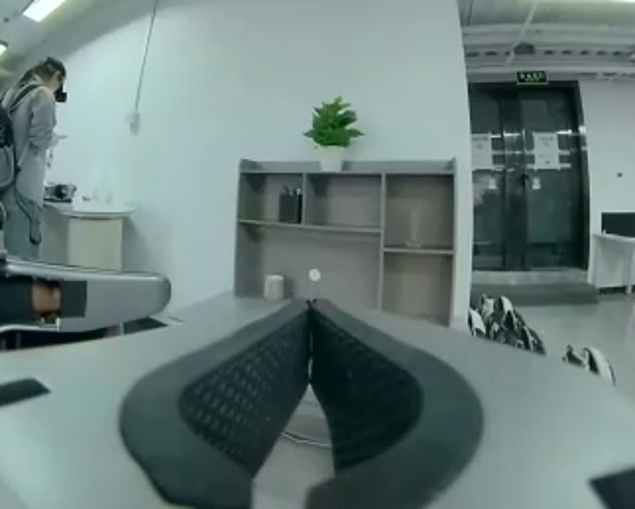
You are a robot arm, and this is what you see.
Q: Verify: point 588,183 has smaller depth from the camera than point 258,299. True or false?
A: false
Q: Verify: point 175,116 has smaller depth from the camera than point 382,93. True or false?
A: false
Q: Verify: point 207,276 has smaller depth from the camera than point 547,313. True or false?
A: true
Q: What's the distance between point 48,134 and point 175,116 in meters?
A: roughly 0.70 m
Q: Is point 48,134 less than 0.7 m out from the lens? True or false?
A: false
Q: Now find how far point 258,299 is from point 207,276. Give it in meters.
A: roughly 0.41 m
